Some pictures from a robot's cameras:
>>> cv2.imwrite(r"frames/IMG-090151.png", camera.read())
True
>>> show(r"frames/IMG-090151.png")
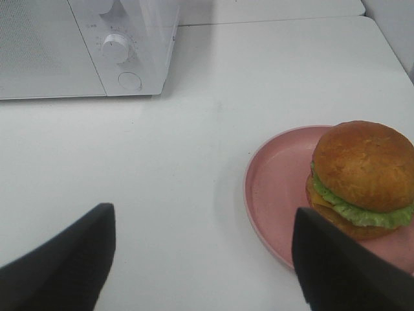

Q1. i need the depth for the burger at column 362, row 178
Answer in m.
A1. Around 0.299 metres.

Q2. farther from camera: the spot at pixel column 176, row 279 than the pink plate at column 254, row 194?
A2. No.

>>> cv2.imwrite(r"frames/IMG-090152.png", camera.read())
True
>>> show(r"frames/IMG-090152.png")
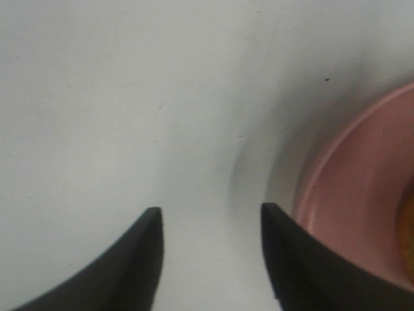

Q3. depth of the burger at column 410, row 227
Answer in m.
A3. Around 0.207 metres.

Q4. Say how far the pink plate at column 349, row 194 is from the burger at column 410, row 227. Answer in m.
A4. Around 0.043 metres.

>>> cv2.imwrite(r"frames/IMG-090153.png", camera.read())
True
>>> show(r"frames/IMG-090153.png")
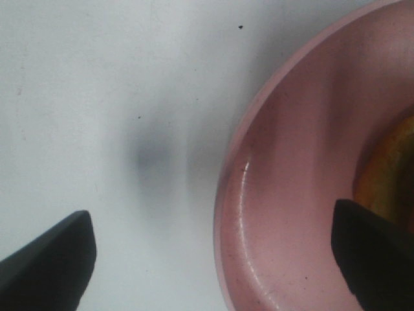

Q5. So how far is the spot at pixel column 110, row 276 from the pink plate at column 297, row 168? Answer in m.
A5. Around 0.110 metres.

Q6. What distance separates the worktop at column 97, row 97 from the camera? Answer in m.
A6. Around 0.147 metres.

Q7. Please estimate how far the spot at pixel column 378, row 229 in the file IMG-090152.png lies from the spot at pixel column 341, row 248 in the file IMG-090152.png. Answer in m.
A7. Around 0.027 metres.

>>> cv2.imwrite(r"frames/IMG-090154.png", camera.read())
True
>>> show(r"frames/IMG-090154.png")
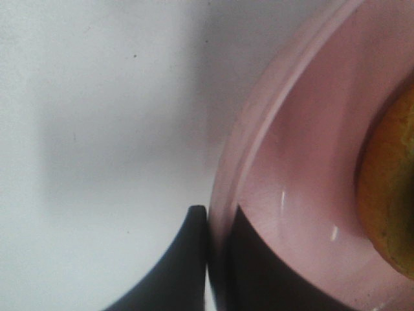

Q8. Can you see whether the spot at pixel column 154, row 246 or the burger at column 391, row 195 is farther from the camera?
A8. The spot at pixel column 154, row 246.

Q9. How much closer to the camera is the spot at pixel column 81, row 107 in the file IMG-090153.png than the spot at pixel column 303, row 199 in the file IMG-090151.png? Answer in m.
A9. 0.236 metres.

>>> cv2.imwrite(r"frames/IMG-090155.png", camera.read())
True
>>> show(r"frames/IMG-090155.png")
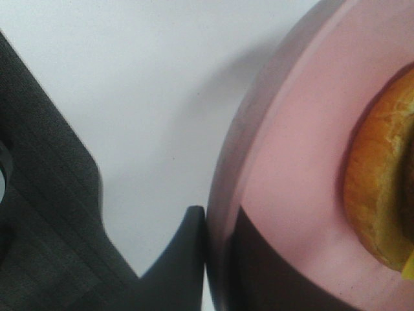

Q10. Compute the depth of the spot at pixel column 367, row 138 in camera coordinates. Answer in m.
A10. Around 0.140 metres.

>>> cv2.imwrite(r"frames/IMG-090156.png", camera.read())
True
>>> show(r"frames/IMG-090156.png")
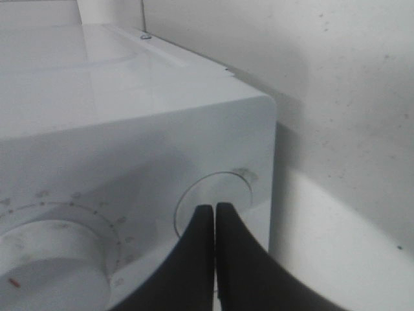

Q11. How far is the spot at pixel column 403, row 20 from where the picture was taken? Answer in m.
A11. Around 0.098 metres.

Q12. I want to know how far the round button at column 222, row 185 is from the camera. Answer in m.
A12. Around 0.126 metres.

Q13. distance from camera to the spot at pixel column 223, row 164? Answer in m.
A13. Around 0.122 metres.

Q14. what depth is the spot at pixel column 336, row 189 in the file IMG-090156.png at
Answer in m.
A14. Around 0.132 metres.

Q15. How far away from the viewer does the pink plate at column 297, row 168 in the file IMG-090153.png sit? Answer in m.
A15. Around 0.163 metres.

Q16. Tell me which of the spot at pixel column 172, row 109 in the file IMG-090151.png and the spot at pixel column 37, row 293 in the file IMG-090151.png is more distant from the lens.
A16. The spot at pixel column 172, row 109 in the file IMG-090151.png.

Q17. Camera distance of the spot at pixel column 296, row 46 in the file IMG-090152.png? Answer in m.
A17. Around 0.195 metres.

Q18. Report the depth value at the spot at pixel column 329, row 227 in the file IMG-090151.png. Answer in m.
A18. Around 0.104 metres.

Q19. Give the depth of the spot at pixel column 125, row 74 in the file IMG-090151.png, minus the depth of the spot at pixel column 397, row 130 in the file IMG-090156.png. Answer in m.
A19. 0.389 metres.

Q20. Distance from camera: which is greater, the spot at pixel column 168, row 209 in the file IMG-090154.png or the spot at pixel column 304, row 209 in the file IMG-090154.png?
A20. The spot at pixel column 168, row 209 in the file IMG-090154.png.

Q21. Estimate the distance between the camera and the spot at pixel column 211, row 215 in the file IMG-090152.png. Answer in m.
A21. Around 0.204 metres.

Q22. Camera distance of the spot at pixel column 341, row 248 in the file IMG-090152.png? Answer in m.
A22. Around 0.210 metres.

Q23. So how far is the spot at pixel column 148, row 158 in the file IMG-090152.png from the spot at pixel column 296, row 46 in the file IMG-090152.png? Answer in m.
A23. Around 0.112 metres.

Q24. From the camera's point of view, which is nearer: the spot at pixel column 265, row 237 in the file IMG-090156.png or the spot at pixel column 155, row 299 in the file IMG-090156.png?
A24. The spot at pixel column 155, row 299 in the file IMG-090156.png.

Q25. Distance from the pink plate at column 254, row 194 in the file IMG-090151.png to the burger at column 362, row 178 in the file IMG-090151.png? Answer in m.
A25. Around 0.131 metres.

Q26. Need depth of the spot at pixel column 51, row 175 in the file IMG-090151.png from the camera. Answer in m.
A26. Around 0.447 metres.

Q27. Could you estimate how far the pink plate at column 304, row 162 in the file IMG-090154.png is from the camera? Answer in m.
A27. Around 0.136 metres.

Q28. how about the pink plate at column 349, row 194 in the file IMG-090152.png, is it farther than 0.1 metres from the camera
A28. Yes.

